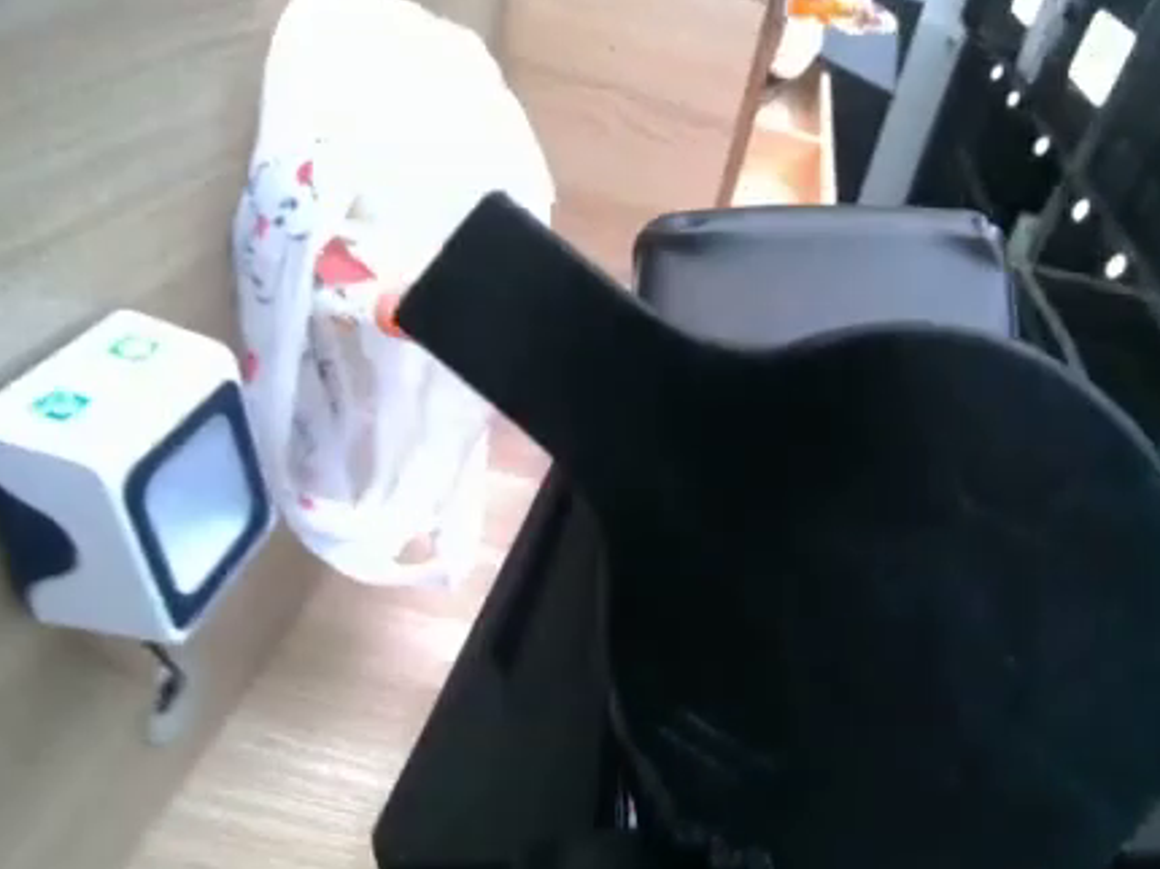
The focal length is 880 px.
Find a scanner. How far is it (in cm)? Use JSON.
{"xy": [122, 497], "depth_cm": 33.9}
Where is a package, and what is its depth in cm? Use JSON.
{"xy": [379, 201], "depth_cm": 52.7}
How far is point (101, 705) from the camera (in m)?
0.47
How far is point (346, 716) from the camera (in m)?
0.65
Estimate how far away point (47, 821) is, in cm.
45.0
